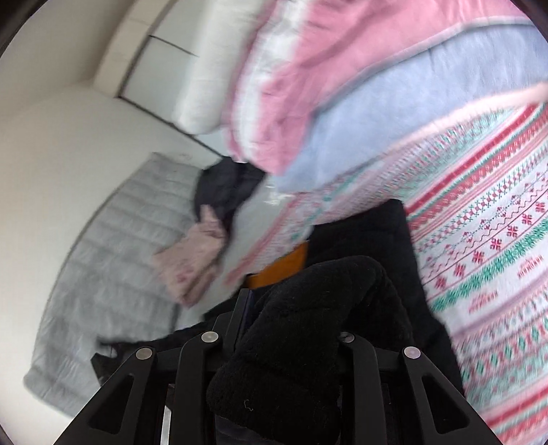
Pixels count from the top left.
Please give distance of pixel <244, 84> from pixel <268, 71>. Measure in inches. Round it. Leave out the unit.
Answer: 3
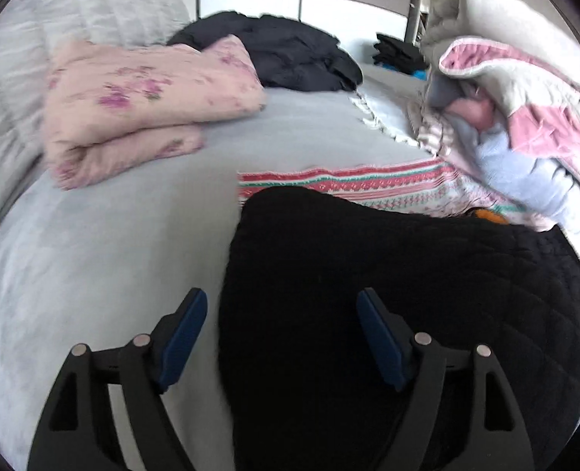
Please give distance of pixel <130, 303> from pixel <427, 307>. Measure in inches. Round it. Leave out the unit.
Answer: 8
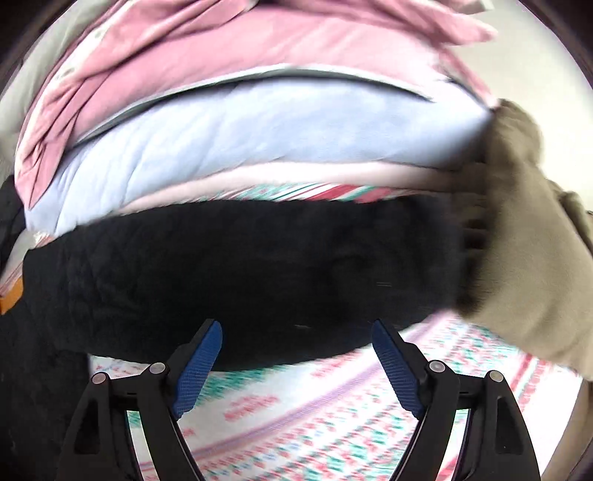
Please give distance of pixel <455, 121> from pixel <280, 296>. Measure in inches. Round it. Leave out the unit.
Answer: 11
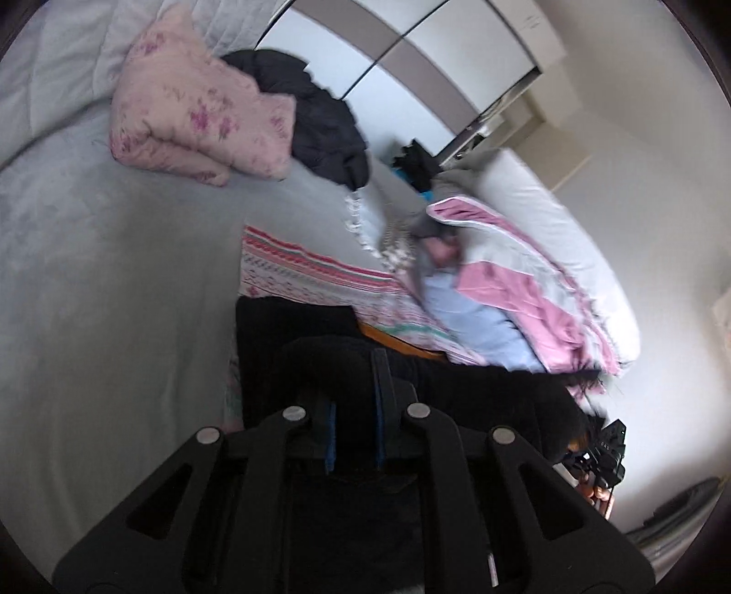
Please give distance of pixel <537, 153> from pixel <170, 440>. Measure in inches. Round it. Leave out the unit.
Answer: 105
